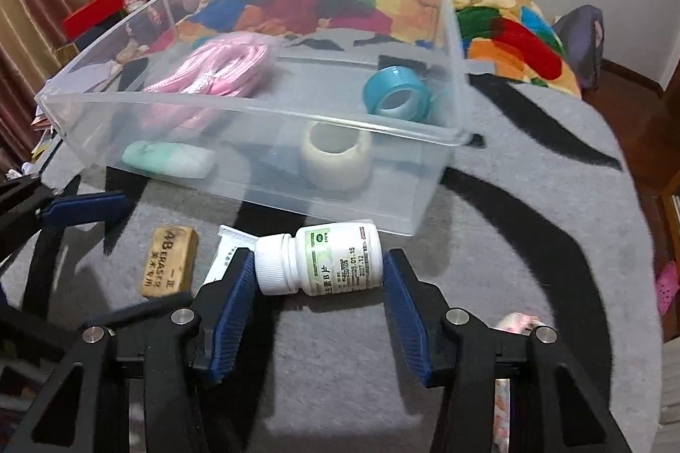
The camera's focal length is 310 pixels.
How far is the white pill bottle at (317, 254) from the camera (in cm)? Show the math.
True size ≈ 2.7 cm
Opposite edges: (313, 226), (323, 295)
Apparent size = √((323 - 313)² + (295 - 226)²) = 70 px
Depth = focal length × true size / apparent size = 310 × 2.7 / 70 = 12.0 cm
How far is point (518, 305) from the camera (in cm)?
11.3
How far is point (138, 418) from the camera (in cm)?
9.6
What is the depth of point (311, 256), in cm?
11.4
